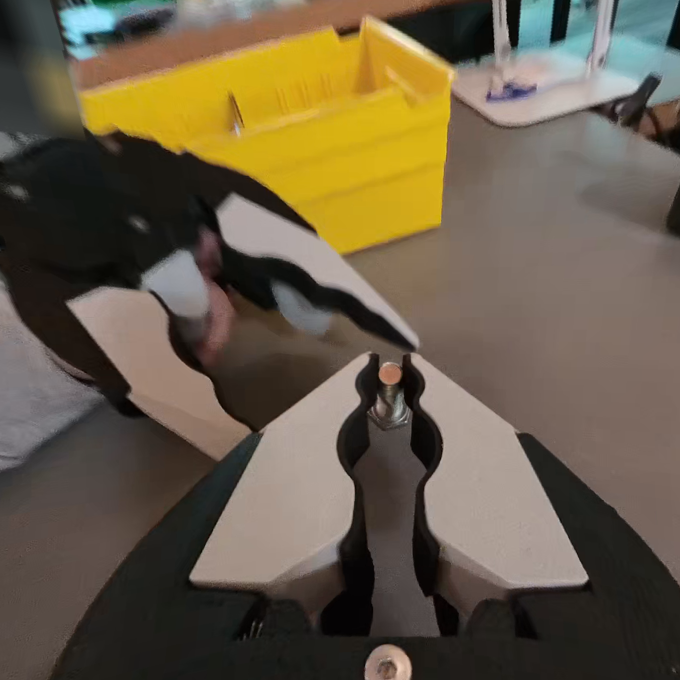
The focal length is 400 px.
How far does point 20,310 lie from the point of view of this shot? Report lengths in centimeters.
15.5cm.
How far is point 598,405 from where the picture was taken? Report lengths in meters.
0.186m.
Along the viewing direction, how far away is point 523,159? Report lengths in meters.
0.390m.
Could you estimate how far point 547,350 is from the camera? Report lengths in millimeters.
220mm.
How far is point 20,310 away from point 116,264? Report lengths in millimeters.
34mm.
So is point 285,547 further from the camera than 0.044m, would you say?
Yes.
